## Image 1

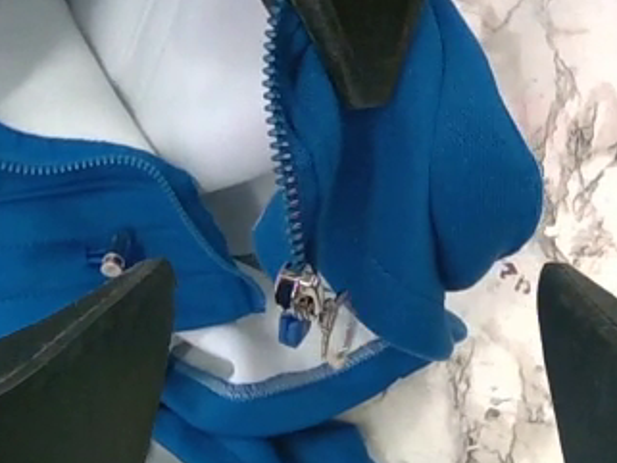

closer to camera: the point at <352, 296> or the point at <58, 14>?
point at <352, 296>

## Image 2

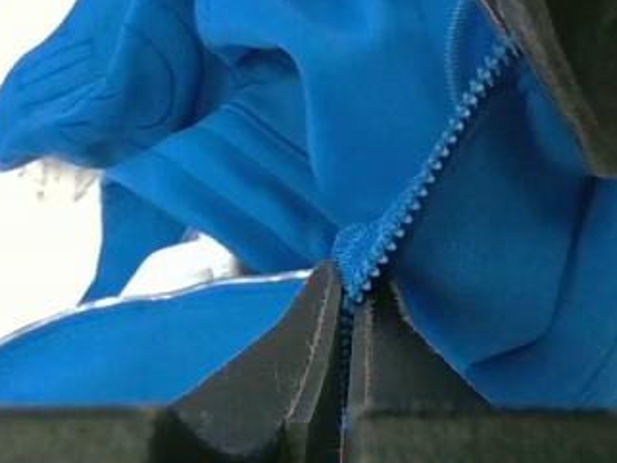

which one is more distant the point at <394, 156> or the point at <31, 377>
point at <31, 377>

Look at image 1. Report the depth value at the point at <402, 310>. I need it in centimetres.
19.4

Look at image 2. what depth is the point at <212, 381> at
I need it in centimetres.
9.1

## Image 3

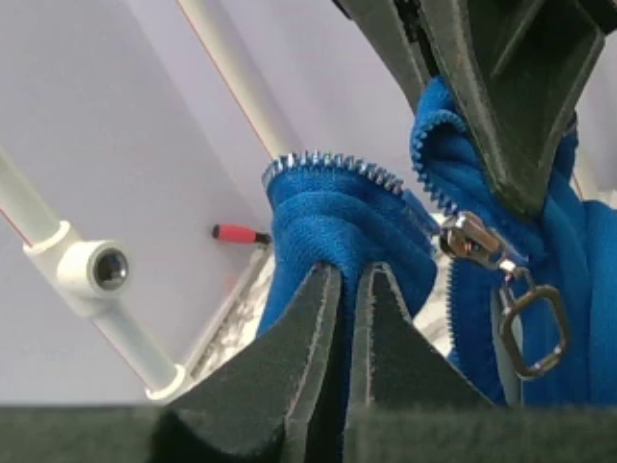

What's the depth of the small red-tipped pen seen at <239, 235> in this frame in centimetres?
104.0

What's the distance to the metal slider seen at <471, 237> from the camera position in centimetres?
16.7

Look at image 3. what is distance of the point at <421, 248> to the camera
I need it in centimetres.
16.1

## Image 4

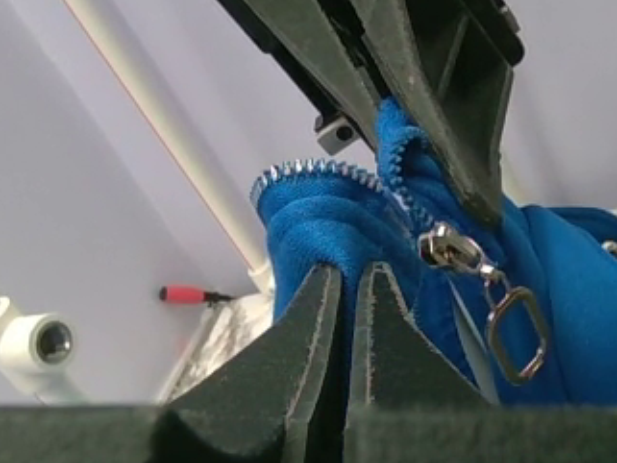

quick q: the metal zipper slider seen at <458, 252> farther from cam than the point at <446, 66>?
no

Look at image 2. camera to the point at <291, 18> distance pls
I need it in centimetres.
31.7

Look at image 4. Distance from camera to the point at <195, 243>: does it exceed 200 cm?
no

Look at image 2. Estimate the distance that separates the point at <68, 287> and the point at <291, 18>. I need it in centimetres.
29.1

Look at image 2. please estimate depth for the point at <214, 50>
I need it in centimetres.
41.0

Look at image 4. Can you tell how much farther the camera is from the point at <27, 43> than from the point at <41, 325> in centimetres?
40.1

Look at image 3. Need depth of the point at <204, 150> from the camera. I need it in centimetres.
102.4

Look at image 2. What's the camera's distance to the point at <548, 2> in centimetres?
10.7

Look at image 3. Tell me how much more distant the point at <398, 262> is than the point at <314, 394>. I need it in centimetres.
6.9

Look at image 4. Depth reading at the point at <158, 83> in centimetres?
90.5

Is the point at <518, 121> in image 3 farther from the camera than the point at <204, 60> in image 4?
no

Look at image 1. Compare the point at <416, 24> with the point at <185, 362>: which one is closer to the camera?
point at <416, 24>

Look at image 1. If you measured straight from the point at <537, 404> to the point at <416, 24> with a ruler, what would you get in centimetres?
27.1

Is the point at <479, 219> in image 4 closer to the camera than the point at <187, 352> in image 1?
yes

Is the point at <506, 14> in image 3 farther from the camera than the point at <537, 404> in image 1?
no

